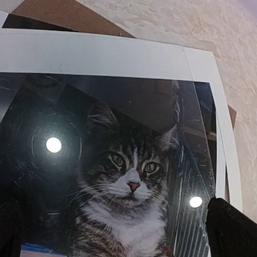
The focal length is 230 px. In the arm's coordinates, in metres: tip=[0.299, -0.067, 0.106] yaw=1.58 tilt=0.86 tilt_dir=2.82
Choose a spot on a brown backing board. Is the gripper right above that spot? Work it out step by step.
Brown backing board: pixel (53, 6)
Spot straight below the gripper: (72, 200)
Offset right in the picture ≈ -0.032 m
Offset up in the picture ≈ 0.201 m
Picture right, in the arm's axes = (cos(yaw), sin(yaw)) = (cos(1.58), sin(1.58)) = (-0.009, 1.000)
Picture up, in the arm's axes = (-sin(yaw), cos(yaw)) = (-1.000, -0.009)
Move = offset right * picture right + offset up * picture up = -0.032 * (-0.009, 1.000) + 0.201 * (-1.000, -0.009) = (-0.201, -0.034) m
New position = tip + move = (0.299, -0.067) + (-0.201, -0.034) = (0.098, -0.101) m
Distance to move = sqrt((-0.201)^2 + (-0.034)^2) = 0.204 m
Lined up (within 0.02 m)? 0.204 >= 0.02, so no
